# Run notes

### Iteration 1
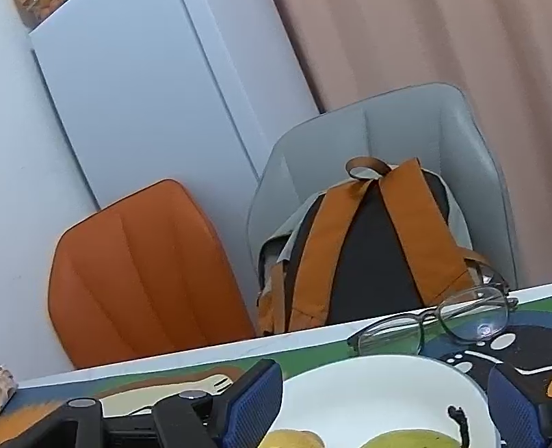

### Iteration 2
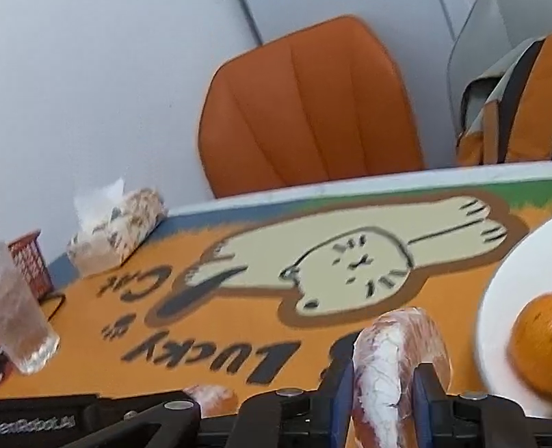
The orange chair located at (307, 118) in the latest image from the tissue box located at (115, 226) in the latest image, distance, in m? They're about 0.589 metres apart.
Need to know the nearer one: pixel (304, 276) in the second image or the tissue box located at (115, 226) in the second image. That's pixel (304, 276) in the second image.
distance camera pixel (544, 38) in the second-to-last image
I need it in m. Pixel (544, 38) in the second-to-last image sits about 1.187 metres away.
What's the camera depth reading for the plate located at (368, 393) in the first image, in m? Depth: 0.320 metres.
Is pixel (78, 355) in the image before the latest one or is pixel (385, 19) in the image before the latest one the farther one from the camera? Farther: pixel (385, 19) in the image before the latest one
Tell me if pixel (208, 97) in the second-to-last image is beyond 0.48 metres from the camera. Yes
